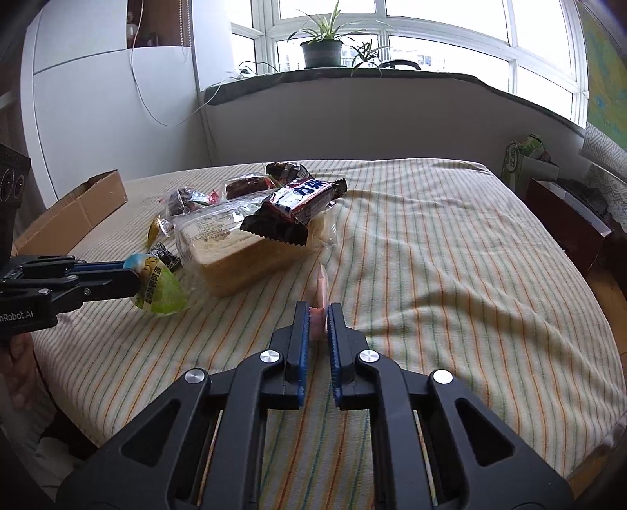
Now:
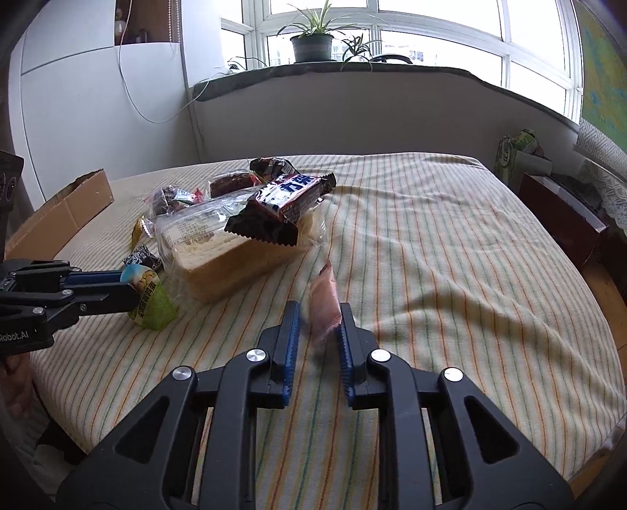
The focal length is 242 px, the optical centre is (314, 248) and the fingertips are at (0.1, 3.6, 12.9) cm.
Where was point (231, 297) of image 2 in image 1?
[249, 291]
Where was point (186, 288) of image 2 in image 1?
[202, 283]
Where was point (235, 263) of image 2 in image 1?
[249, 260]
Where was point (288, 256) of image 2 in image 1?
[301, 255]
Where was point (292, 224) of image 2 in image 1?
[303, 226]
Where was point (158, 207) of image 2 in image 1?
[174, 208]
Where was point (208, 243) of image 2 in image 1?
[224, 241]
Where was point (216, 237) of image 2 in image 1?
[232, 236]
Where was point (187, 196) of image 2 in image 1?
[203, 198]
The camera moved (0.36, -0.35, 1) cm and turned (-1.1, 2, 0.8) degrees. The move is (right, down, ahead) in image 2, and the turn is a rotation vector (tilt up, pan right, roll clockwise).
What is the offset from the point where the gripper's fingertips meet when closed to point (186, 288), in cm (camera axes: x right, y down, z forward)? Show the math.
Match in image 1: (202, 283)
Lens distortion: too large to triangulate
Depth by eye ~ 13.2 cm
Right of the camera ~ -7.9 cm
Down from the camera ~ 2.5 cm
From the fingertips = (right, down, depth) - fingertips = (-7.9, 2.5, 13.2) - (0.1, 3.6, 12.9) = (-8.0, -1.1, 0.3) cm
Between the fingers? no
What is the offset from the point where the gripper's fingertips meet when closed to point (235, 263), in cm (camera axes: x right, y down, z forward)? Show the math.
Match in image 1: (249, 260)
Lens distortion: small
With the camera's turn undone = (249, 260) rotated by (1.1, -2, -0.8) degrees = (240, 256)
Parallax in y = 256 - 263 = -7 px, too small to triangulate
Depth by eye ~ 14.1 cm
Right of the camera ~ -4.8 cm
Down from the camera ~ 1.0 cm
From the fingertips = (right, down, depth) - fingertips = (-4.8, 1.0, 14.1) - (0.1, 3.6, 12.9) = (-4.9, -2.6, 1.2) cm
Between the fingers? no
